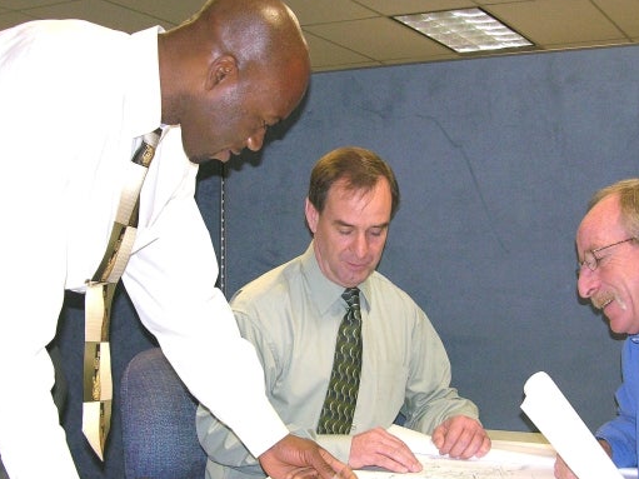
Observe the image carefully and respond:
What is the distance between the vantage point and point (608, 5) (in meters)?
6.41

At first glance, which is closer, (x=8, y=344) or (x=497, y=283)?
(x=8, y=344)

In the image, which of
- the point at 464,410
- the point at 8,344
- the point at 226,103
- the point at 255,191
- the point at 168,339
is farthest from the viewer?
the point at 255,191

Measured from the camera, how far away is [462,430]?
1.80 metres

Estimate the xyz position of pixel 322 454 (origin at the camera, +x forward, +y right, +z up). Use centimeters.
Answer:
(155, 0, -36)

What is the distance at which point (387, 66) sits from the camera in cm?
234

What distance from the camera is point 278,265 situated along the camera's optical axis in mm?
2448

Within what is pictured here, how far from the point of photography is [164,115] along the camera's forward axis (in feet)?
4.64

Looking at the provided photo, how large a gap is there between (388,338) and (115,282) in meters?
0.84

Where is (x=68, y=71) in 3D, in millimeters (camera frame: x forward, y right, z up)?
(1266, -342, 228)

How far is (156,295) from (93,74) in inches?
20.4

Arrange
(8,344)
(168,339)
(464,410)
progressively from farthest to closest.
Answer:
(464,410), (168,339), (8,344)

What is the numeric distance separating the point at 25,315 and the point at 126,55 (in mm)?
412

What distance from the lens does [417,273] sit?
229cm

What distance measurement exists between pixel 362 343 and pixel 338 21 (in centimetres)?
516

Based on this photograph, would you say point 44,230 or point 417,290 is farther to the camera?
point 417,290

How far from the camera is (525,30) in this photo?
722 cm

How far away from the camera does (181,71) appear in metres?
1.38

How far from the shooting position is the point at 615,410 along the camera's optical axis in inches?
82.2

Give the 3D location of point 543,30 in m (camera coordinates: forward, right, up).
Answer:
(7.19, 1.73, 1.61)

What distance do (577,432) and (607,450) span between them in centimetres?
64

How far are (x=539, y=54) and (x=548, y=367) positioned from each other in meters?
0.74

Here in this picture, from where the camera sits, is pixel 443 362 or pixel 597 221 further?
pixel 443 362
